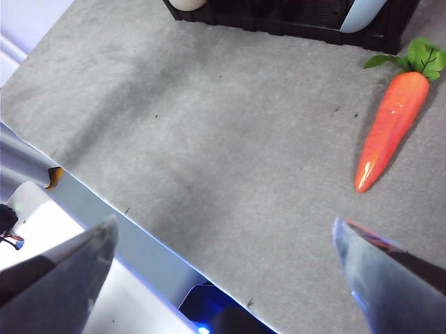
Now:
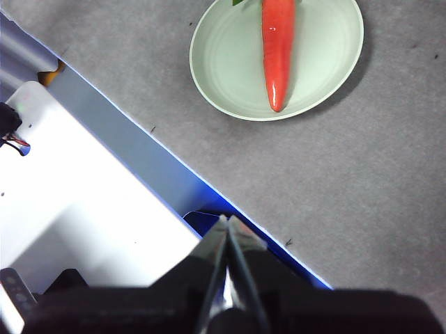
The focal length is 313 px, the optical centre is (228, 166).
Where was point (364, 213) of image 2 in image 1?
[313, 264]
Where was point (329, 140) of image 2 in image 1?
[276, 200]
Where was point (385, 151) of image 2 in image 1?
[324, 203]
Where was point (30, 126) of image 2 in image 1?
[24, 222]
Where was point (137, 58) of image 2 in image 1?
[114, 151]
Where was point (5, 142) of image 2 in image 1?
[2, 240]
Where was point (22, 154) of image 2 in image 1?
[17, 248]
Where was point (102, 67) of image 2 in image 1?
[85, 162]
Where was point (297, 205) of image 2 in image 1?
[254, 264]
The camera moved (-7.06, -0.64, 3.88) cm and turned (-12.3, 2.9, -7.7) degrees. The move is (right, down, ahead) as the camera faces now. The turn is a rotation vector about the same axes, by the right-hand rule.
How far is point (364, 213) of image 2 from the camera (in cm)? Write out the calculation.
Match in image 1: (313, 264)
Lens distortion: small
With the camera's turn undone = (313, 264) rotated by (12.3, -2.9, 7.7) degrees = (284, 202)
Shift in x = 284 − 364 = -80 px
Pixels from centre = 284 − 228 = 56 px
Depth = (focal length × move right − pixels from centre × move ahead) ÷ shift = (313 × (-7.06) − 56 × 3.88) ÷ (-80) = (-2209.78 − 217.28) ÷ (-80) = -2427.06 ÷ (-80) = 30.3 cm
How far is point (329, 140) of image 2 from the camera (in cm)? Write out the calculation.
Match in image 1: (276, 200)
Lens distortion: small
With the camera's turn undone = (276, 200) rotated by (12.3, -2.9, 7.7) degrees = (259, 138)
Shift in x = 259 − 329 = -70 px
Pixels from centre = 259 − 228 = 31 px
Depth = (focal length × move right − pixels from centre × move ahead) ÷ shift = (313 × (-7.06) − 31 × 3.88) ÷ (-70) = (-2209.78 − 120.28) ÷ (-70) = -2330.06 ÷ (-70) = 33.3 cm
